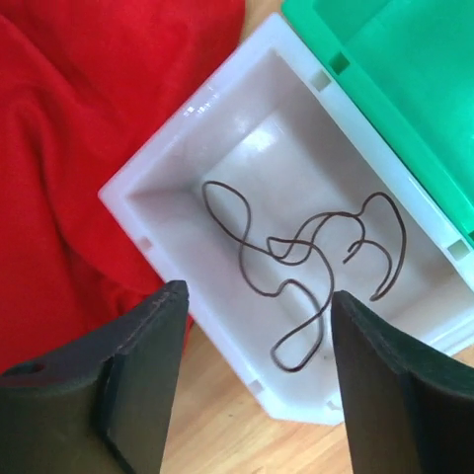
> The gripper tips — how far from the white bin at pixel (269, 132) (centimeters)? Round it.
14
> What's the fingertip-to-target distance if the target is the red cloth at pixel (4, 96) (centimeters)? Round it.
20
